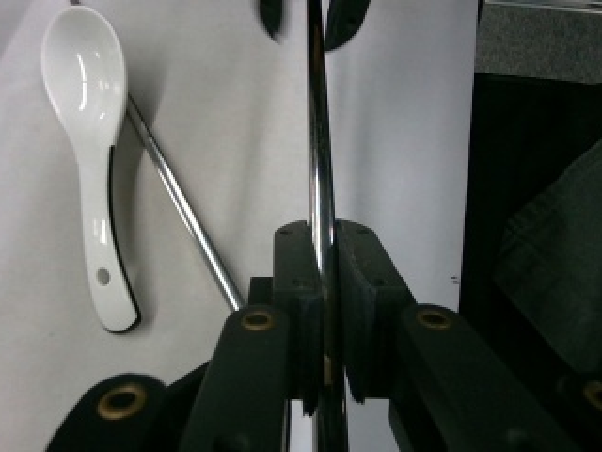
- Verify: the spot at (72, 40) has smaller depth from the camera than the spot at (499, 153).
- yes
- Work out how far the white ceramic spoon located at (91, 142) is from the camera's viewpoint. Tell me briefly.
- Around 6.6in.
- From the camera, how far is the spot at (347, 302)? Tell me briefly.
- 3.4in, roughly.
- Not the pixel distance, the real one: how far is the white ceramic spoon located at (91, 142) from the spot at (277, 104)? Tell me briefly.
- I get 3.2in.
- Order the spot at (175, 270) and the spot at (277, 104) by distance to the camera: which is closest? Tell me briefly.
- The closer one is the spot at (175, 270).
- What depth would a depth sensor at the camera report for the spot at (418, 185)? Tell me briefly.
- Its depth is about 6.6in.
